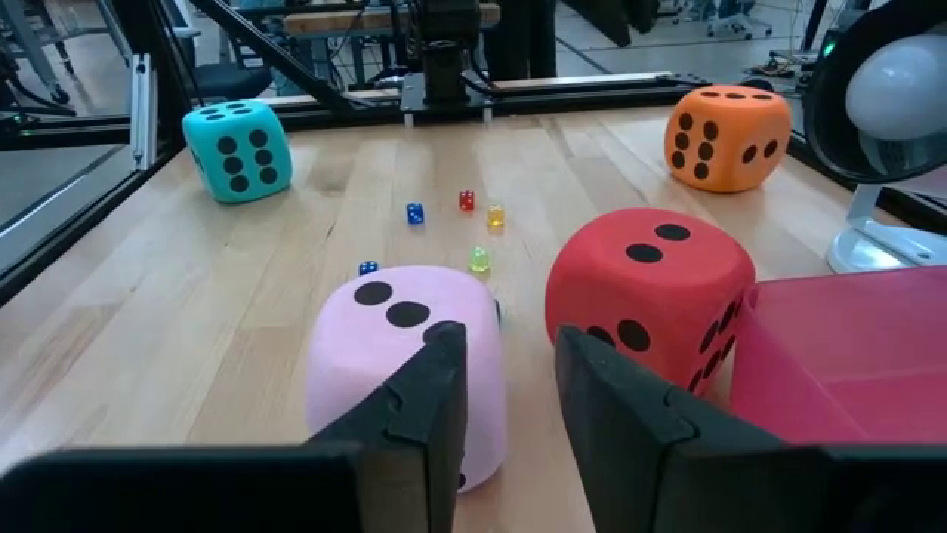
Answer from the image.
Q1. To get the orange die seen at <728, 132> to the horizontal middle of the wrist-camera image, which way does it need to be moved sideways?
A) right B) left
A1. B

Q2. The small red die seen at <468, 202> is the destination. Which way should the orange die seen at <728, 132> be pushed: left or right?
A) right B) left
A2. B

